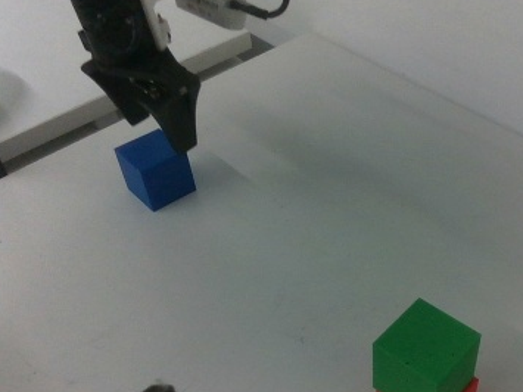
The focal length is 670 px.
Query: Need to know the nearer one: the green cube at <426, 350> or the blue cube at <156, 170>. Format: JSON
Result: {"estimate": "green cube"}
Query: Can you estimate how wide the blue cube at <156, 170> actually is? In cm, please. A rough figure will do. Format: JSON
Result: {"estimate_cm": 6}
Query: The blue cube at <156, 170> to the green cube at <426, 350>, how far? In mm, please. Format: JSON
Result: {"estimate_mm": 348}
